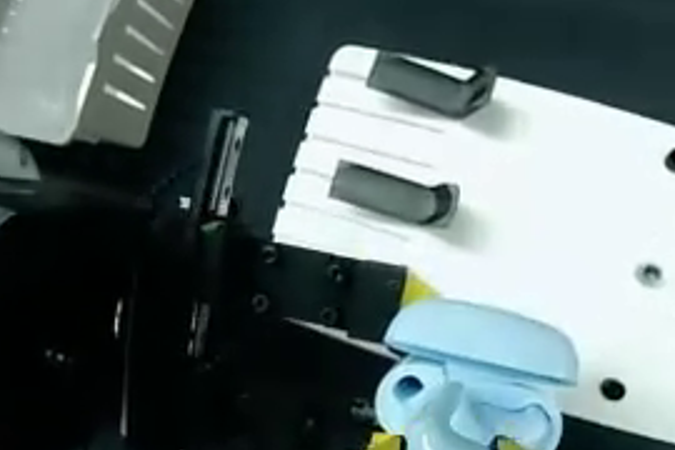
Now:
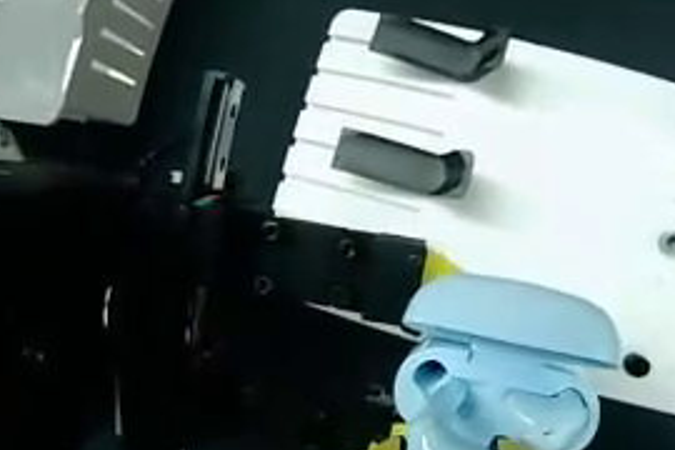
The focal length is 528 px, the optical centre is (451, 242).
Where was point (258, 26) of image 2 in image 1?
[263, 58]
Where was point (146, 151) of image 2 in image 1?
[157, 177]
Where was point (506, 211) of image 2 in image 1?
[489, 240]
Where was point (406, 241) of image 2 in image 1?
[388, 267]
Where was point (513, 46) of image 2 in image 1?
[501, 84]
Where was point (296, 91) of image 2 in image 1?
[297, 122]
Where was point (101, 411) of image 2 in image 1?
[108, 413]
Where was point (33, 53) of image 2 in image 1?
[46, 72]
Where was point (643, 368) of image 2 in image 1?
[619, 392]
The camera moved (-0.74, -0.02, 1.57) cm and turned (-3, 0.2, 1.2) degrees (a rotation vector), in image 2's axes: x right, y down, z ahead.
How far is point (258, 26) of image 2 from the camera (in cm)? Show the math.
In image 1: (263, 58)
Lens distortion: too large to triangulate
Depth ≈ 28.8 cm
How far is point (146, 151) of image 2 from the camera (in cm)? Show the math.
In image 1: (157, 177)
Lens distortion: too large to triangulate
Depth ≈ 29.8 cm
